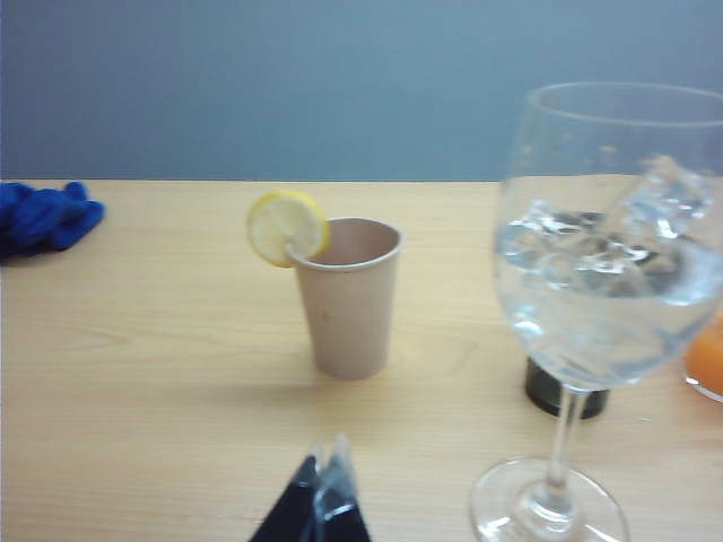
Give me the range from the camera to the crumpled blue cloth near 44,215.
Looks like 51.0 centimetres.
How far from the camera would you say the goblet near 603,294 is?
Estimated at 15.2 centimetres.
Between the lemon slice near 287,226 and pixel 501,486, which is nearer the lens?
The closer one is pixel 501,486.
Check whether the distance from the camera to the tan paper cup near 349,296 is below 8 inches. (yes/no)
No
